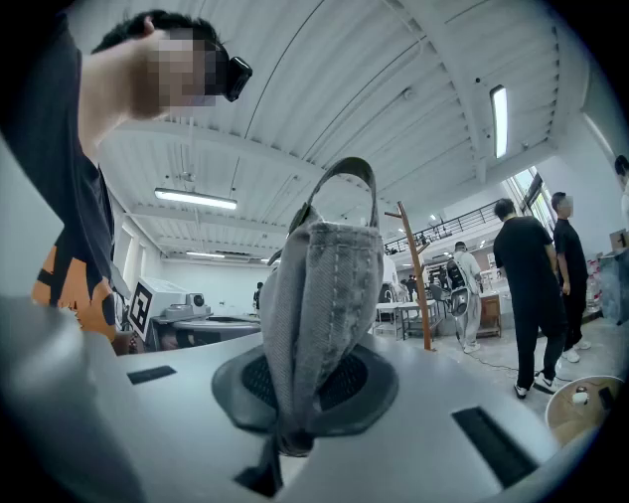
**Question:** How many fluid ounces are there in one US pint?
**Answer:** 16 US fluid ounces

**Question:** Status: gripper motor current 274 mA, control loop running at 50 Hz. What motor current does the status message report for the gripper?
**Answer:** The status message reports a gripper motor current of 274 mA.

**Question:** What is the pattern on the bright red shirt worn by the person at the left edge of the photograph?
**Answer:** The shirt worn by the person at the left is not bright red; it is dark with an orange design.

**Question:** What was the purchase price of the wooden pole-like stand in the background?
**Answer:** The photograph cannot show its price.

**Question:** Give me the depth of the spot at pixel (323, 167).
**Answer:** Depth: 6.4 ft.

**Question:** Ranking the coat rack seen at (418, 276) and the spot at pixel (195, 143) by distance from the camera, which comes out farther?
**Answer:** The spot at pixel (195, 143), I'd say.

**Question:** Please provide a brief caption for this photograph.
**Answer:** Grey denim item in a busy workspace

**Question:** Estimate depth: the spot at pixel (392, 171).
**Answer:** 6.7 ft or so.

